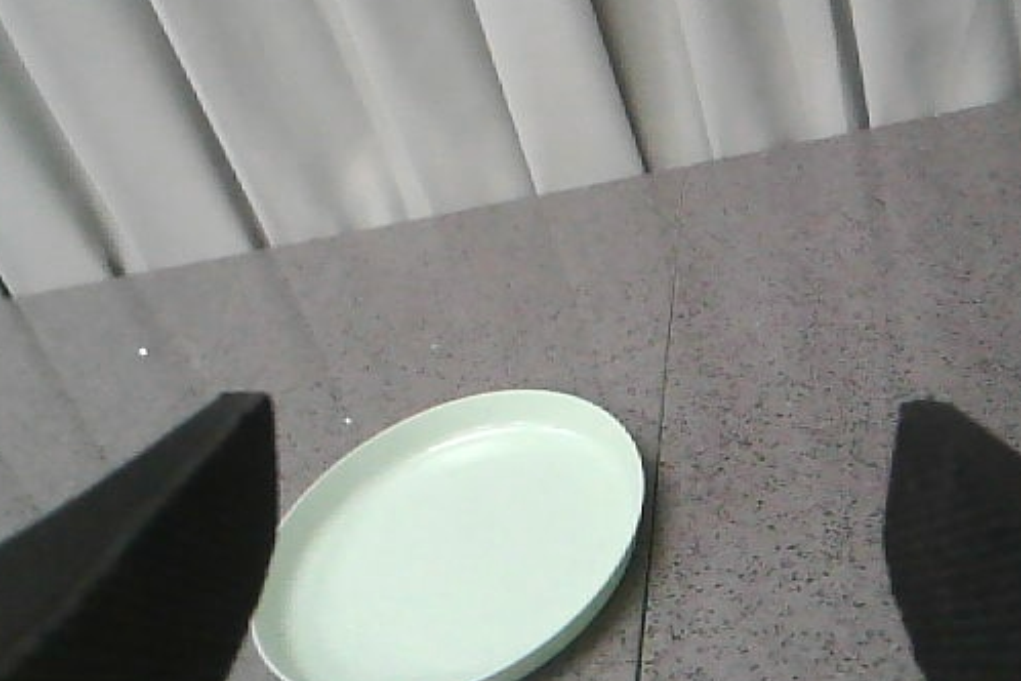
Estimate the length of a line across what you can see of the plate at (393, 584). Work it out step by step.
Actual span ≈ 18.2 cm
Edge pixels: (258, 652), (640, 461)
Span in the image = √((640 - 258)² + (652 - 461)²) = 427 px
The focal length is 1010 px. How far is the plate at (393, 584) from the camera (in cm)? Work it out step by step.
Distance = focal length · actual span / span in the image = 1010 · 18.2 / 427 = 43.0 cm
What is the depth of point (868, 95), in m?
0.753
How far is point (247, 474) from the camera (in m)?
0.105
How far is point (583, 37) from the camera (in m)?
0.744
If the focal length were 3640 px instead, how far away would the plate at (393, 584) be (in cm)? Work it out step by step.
Distance = focal length · actual span / span in the image = 3640 · 18.2 / 427 = 155.1 cm
